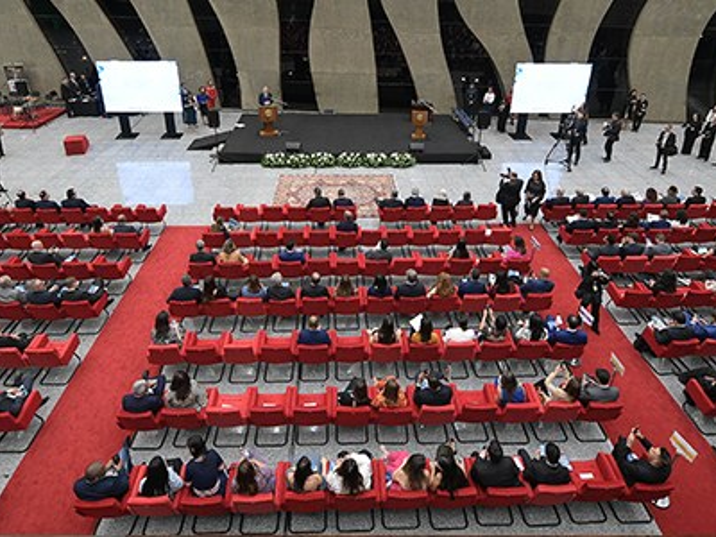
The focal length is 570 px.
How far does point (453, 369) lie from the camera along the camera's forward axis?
9388 mm

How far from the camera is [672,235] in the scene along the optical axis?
1269 centimetres

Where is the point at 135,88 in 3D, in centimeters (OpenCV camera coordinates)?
(-750, -605, 1911)

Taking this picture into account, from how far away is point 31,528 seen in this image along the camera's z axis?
267 inches

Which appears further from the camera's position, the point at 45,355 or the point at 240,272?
the point at 240,272

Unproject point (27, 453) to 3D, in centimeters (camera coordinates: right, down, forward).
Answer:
(-450, 252, 772)

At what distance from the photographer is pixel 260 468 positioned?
6.82m

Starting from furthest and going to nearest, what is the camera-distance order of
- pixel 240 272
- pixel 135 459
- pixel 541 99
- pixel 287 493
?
pixel 541 99
pixel 240 272
pixel 135 459
pixel 287 493

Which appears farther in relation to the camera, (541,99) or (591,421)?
(541,99)

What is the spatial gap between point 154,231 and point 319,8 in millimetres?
11995

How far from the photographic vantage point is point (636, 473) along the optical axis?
6706 mm

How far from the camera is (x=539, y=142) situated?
2060cm

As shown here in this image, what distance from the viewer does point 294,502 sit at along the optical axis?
6.39 meters

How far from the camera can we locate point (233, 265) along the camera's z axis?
10775 mm

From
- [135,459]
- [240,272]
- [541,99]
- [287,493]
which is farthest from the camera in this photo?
[541,99]

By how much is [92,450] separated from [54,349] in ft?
5.63

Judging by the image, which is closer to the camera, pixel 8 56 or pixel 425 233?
pixel 425 233

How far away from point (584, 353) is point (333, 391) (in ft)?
15.1

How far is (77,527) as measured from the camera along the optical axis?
6.79 m

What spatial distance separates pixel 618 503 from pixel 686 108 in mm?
20522

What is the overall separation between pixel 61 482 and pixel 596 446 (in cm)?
718

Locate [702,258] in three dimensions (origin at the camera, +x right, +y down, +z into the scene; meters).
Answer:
(6.81, -0.20, 11.39)

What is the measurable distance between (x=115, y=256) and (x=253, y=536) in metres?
7.92
